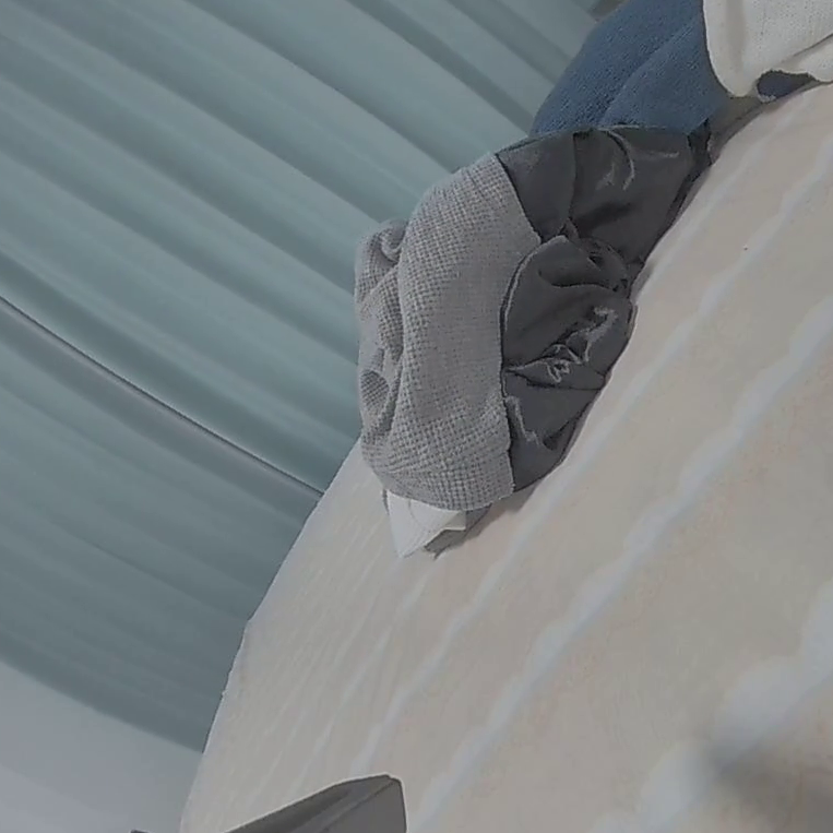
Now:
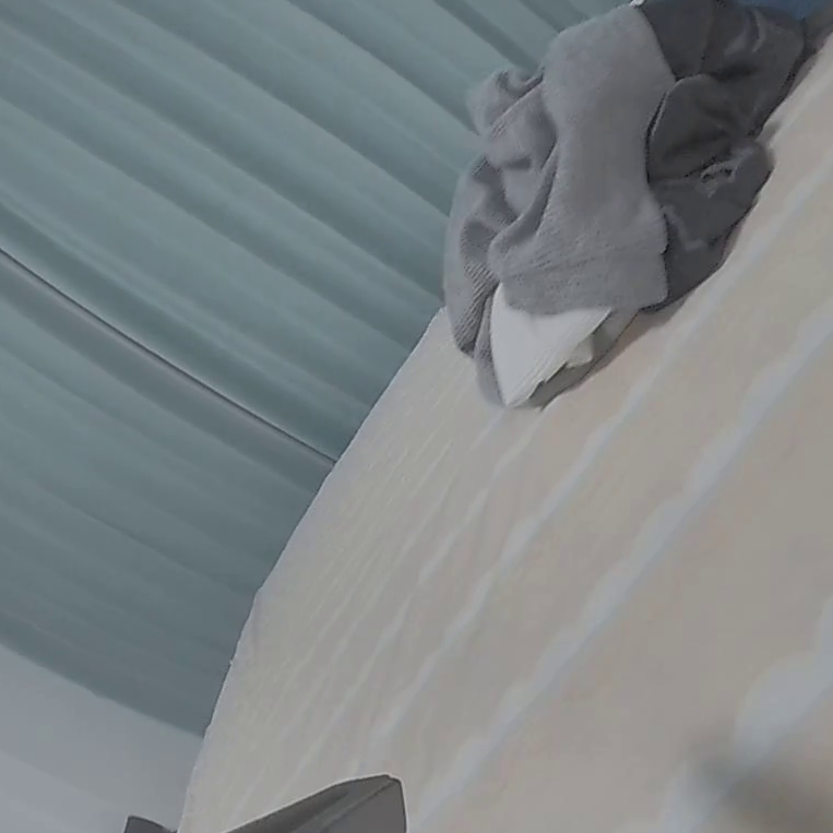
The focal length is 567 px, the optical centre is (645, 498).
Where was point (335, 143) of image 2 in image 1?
[312, 183]
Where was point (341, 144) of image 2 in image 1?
[317, 184]
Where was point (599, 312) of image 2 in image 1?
[452, 510]
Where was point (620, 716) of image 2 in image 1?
out of view
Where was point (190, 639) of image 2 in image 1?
[188, 660]
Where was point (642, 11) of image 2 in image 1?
[502, 164]
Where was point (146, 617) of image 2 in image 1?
[145, 639]
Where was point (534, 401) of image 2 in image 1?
[427, 550]
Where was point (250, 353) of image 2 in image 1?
[237, 389]
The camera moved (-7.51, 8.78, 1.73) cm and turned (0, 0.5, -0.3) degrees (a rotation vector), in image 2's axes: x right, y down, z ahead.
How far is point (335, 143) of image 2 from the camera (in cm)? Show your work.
In image 1: (312, 183)
Lens distortion: too large to triangulate
Depth ≈ 116.2 cm
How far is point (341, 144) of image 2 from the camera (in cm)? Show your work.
In image 1: (317, 184)
Lens distortion: too large to triangulate
Depth ≈ 116.7 cm
